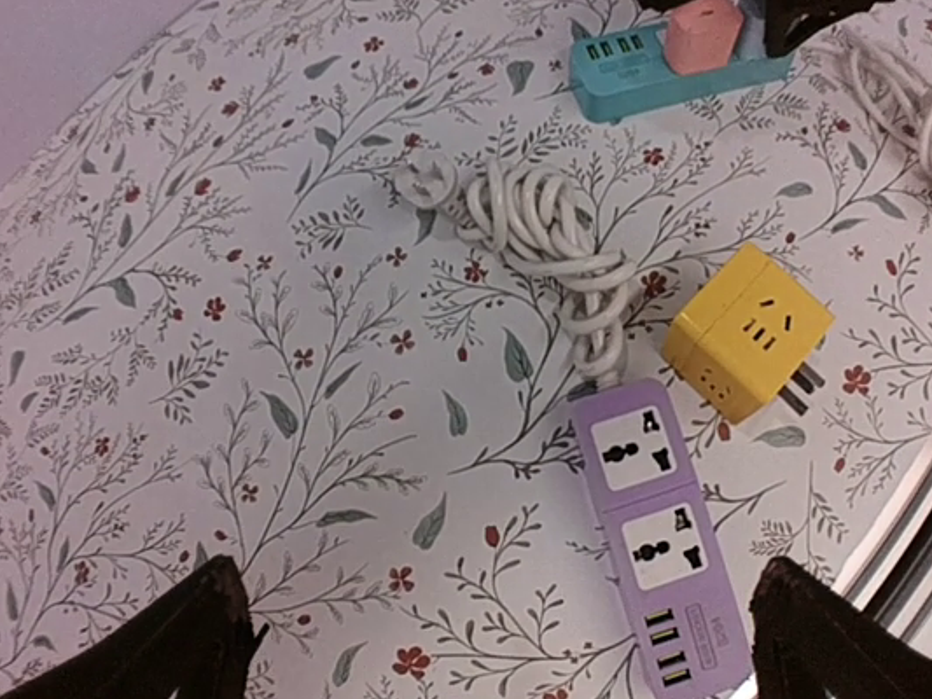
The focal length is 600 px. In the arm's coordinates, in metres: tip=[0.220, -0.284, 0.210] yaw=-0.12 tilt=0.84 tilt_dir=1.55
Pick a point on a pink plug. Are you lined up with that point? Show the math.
Pink plug: pixel (703, 32)
Where the gripper would land, going straight down: (547, 556)
Gap right in the picture ≈ 0.107 m
Gap up in the picture ≈ 0.282 m
Picture right, in the arm's axes = (cos(yaw), sin(yaw)) = (cos(-0.12), sin(-0.12)) = (0.993, -0.120)
Picture up, in the arm's axes = (-sin(yaw), cos(yaw)) = (0.120, 0.993)
Move = gap right * picture right + gap up * picture up = 0.107 * (0.993, -0.120) + 0.282 * (0.120, 0.993) = (0.140, 0.267) m
Goal = tip + move = (0.220, -0.284) + (0.140, 0.267) = (0.360, -0.017) m
Distance to move = sqrt(0.140^2 + 0.267^2) = 0.301 m
Lined up (within 0.02 m)? 0.301 >= 0.02, so no
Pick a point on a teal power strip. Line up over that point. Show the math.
Teal power strip: pixel (621, 77)
Where the gripper would land, going straight down: (547, 556)
Gap right in the picture ≈ 0.057 m
Gap up in the picture ≈ 0.276 m
Picture right, in the arm's axes = (cos(yaw), sin(yaw)) = (cos(-0.12), sin(-0.12)) = (0.993, -0.120)
Picture up, in the arm's axes = (-sin(yaw), cos(yaw)) = (0.120, 0.993)
Move = gap right * picture right + gap up * picture up = 0.057 * (0.993, -0.120) + 0.276 * (0.120, 0.993) = (0.090, 0.267) m
Goal = tip + move = (0.220, -0.284) + (0.090, 0.267) = (0.310, -0.017) m
Distance to move = sqrt(0.090^2 + 0.267^2) = 0.282 m
Lined up already (within 0.02 m)? 0.282 >= 0.02, so no
